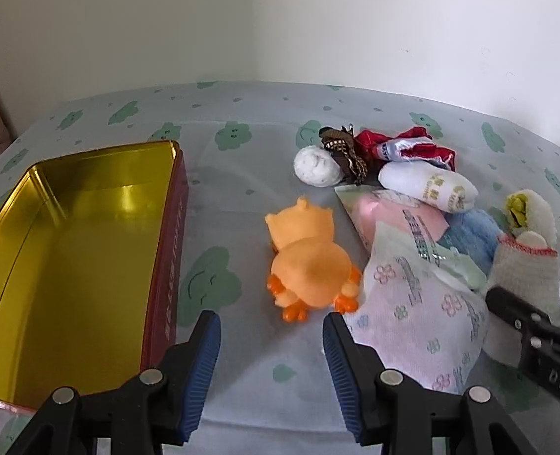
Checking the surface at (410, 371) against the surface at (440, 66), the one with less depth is the surface at (410, 371).
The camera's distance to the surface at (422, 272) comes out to 17.8 cm.
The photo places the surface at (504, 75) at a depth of 36.3 cm.
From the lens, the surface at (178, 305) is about 20.2 cm away.
